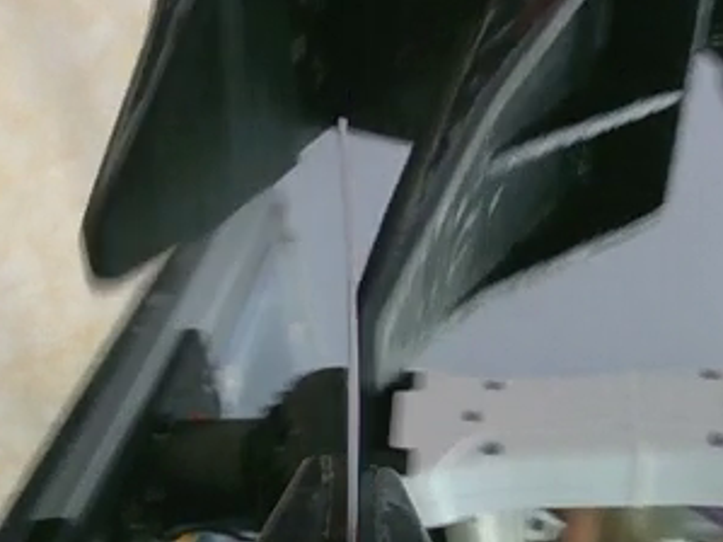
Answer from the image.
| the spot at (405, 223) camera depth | 5.8 in |
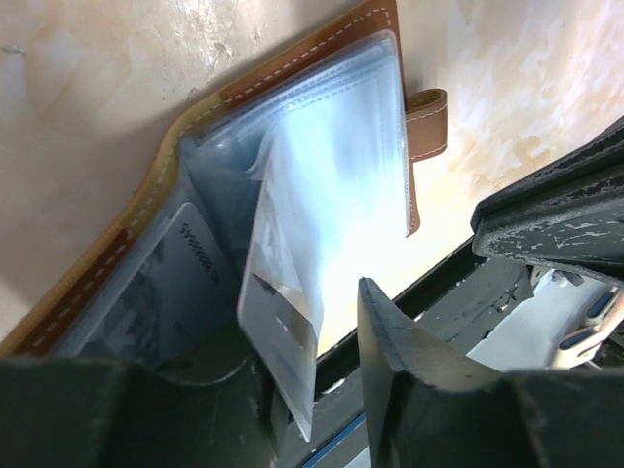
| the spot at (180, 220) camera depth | 3.7 in |
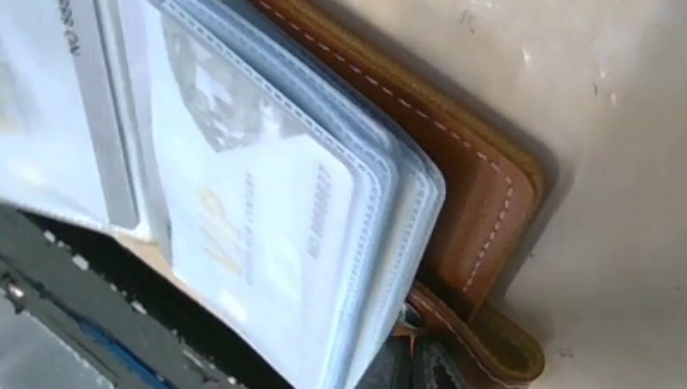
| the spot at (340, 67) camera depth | 4.6 in |
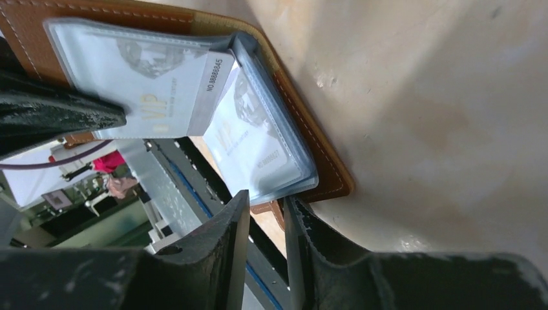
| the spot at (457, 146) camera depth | 2.9 in |
